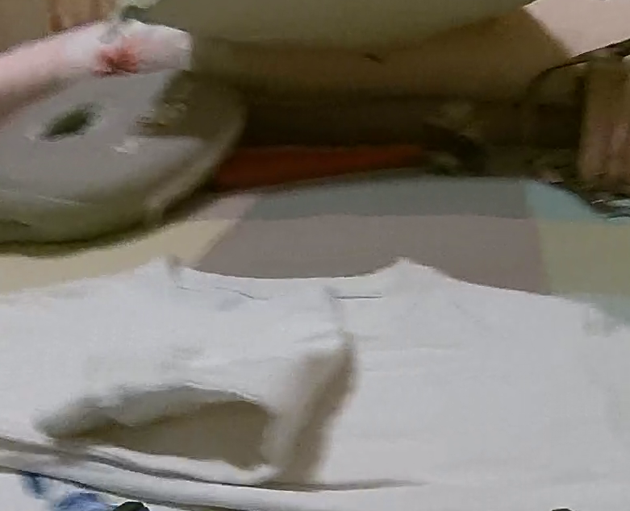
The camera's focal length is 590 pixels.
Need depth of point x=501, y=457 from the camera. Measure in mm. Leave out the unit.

201

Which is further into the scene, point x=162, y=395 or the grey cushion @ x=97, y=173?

grey cushion @ x=97, y=173

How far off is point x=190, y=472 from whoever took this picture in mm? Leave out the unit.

211

